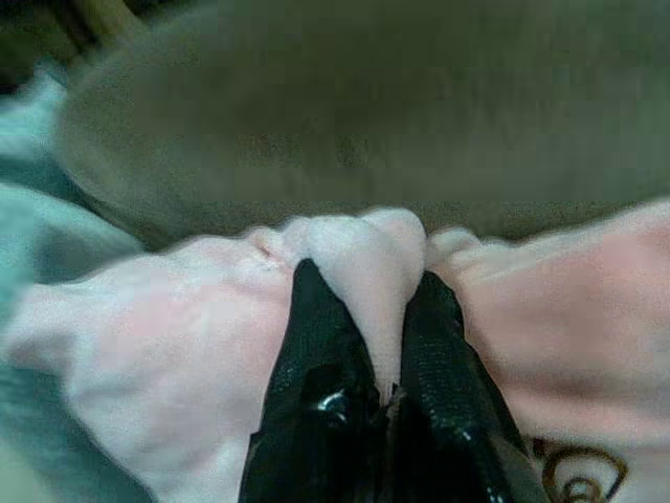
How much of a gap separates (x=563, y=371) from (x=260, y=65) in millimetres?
258

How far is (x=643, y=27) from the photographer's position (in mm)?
205

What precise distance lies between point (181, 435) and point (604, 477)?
0.10m

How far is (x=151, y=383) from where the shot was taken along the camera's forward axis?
4.42 inches

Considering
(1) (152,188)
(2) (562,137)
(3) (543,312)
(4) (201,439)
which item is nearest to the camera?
(3) (543,312)

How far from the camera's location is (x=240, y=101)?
0.847 ft

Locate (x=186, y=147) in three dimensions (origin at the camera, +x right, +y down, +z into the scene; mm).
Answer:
(-91, -62, 259)

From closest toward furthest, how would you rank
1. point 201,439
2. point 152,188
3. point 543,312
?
1. point 543,312
2. point 201,439
3. point 152,188

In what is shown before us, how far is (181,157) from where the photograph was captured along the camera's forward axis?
259 mm

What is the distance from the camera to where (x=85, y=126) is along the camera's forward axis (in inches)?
13.29

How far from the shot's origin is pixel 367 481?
0.06m

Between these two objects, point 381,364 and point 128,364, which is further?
point 128,364

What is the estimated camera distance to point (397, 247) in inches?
3.13

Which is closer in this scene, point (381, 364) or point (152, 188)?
point (381, 364)

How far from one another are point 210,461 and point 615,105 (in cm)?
21.4

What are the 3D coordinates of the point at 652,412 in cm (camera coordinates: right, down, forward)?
(5.8, 3.0, 7.8)

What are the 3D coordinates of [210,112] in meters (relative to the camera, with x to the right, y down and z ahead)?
(-0.078, -0.085, 0.264)

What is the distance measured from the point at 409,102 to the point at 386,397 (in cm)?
18.1

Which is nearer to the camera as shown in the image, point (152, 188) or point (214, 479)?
point (214, 479)

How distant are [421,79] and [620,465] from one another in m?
0.19

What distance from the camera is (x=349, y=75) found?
9.27 inches

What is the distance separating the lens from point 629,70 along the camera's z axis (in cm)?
19.4

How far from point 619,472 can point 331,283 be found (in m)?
0.07
